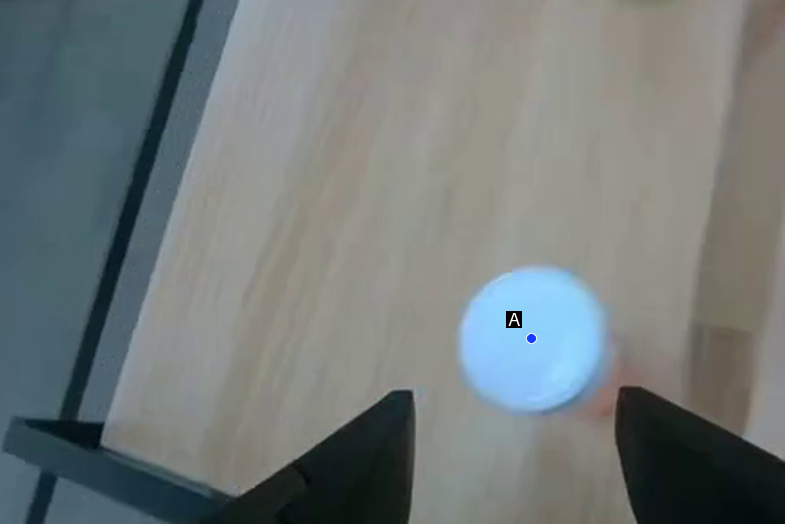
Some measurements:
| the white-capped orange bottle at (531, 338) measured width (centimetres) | 2.8 |
